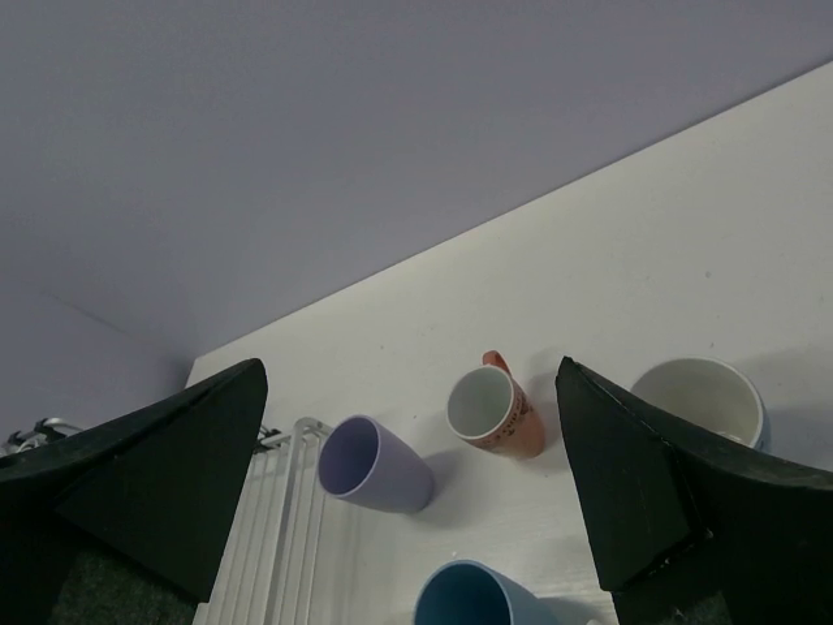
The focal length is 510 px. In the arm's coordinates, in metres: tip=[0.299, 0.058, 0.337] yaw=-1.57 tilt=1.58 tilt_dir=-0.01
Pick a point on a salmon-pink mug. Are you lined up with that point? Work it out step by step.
Salmon-pink mug: pixel (490, 410)
Spot straight below the gripper: (700, 587)
Error right in the picture ~ -0.127 m
Error up in the picture ~ 0.159 m
Picture right, in the arm's axes = (cos(yaw), sin(yaw)) = (cos(-1.57), sin(-1.57)) = (0.001, -1.000)
Picture up, in the arm's axes = (-sin(yaw), cos(yaw)) = (1.000, 0.001)
Move = error right * picture right + error up * picture up = -0.127 * (0.001, -1.000) + 0.159 * (1.000, 0.001) = (0.159, 0.127) m
Goal = tip + move = (0.299, 0.058) + (0.159, 0.127) = (0.458, 0.185) m
Distance to move = sqrt(0.159**2 + 0.127**2) = 0.203 m
Lined up (within 0.02 m)? 0.203 >= 0.02, so no
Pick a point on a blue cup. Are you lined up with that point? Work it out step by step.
Blue cup: pixel (466, 593)
Spot straight below the gripper: (700, 587)
Error right in the picture ~ -0.146 m
Error up in the picture ~ 0.002 m
Picture right, in the arm's axes = (cos(yaw), sin(yaw)) = (cos(-1.57), sin(-1.57)) = (0.001, -1.000)
Picture up, in the arm's axes = (-sin(yaw), cos(yaw)) = (1.000, 0.001)
Move = error right * picture right + error up * picture up = -0.146 * (0.001, -1.000) + 0.002 * (1.000, 0.001) = (0.002, 0.146) m
Goal = tip + move = (0.299, 0.058) + (0.002, 0.146) = (0.301, 0.204) m
Distance to move = sqrt(0.002**2 + 0.146**2) = 0.146 m
Lined up (within 0.02 m)? 0.146 >= 0.02, so no
